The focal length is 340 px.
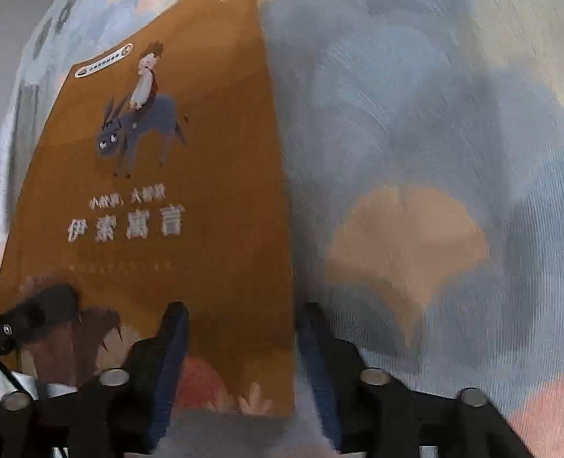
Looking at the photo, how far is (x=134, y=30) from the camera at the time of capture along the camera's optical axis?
0.206 metres

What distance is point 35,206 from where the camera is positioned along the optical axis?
16.0 cm

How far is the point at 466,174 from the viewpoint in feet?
0.319

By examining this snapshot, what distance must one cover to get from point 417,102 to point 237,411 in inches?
5.14

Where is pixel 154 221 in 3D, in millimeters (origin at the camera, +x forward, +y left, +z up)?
(141, 55, 3)

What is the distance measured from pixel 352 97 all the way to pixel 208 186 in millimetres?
68

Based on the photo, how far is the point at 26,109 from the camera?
32.6cm

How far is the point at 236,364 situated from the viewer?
120mm

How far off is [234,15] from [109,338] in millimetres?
169

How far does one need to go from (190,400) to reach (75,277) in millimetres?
79

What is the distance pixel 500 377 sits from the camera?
3.41 inches

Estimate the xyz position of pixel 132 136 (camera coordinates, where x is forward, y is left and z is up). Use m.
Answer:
(0.159, 0.076, 0.048)

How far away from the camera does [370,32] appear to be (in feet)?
0.374

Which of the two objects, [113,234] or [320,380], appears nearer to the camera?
[320,380]

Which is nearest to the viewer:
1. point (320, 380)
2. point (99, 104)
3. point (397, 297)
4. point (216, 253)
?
point (320, 380)

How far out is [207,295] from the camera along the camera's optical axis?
0.416ft

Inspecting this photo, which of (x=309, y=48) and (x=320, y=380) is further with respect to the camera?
(x=309, y=48)
